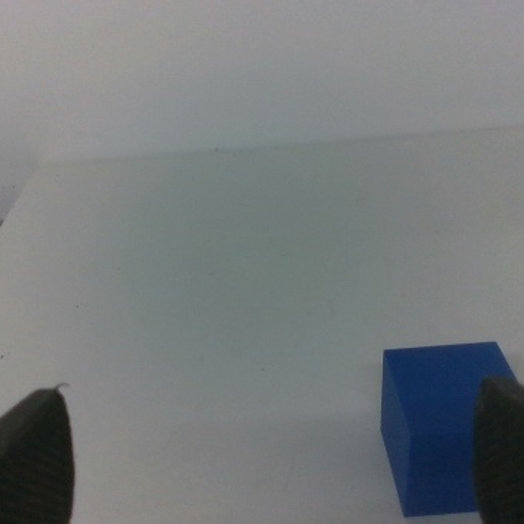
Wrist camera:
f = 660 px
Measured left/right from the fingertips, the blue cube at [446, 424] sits 3 in to the right.
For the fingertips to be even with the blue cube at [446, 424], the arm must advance 4 in.
